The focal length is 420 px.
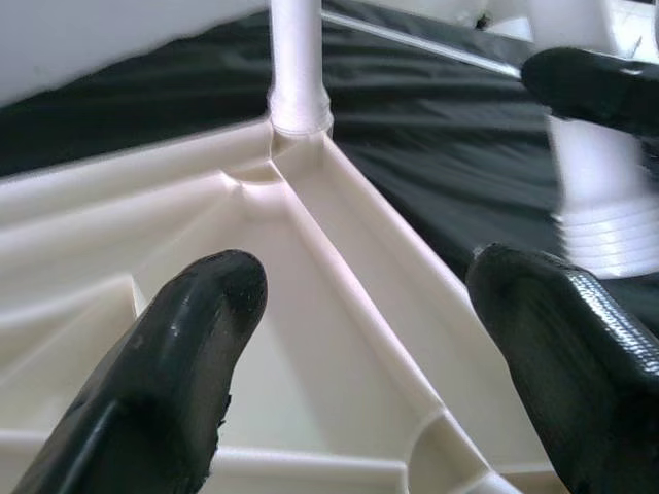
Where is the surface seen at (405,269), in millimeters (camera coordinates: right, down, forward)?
(47, 13, 278)

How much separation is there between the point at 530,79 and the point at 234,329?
0.16 metres

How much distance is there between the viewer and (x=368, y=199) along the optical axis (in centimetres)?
31.5

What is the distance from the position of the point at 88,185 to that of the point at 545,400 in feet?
1.03

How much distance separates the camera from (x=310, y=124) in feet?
1.08

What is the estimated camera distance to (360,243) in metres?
0.29

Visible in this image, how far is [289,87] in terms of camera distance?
30.9 centimetres

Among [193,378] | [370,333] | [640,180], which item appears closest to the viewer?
[193,378]

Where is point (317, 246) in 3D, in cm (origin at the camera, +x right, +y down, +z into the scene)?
(-1.1, -0.2, 28.7)

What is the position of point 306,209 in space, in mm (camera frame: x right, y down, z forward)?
(-20, -29, 305)

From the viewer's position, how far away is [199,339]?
6.4 centimetres

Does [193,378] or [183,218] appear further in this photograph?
[183,218]

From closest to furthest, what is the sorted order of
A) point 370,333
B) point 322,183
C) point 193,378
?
1. point 193,378
2. point 370,333
3. point 322,183

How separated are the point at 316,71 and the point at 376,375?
220 millimetres

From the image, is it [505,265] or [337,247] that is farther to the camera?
[337,247]

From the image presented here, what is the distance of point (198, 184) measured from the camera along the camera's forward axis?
0.31 meters

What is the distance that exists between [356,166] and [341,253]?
12.0cm

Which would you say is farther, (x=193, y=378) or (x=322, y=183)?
(x=322, y=183)

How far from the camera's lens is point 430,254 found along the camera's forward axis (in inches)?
10.72

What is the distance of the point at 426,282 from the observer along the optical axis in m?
0.27

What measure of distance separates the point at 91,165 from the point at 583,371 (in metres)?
0.33

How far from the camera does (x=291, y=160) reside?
0.34 metres

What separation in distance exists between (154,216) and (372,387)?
0.601ft
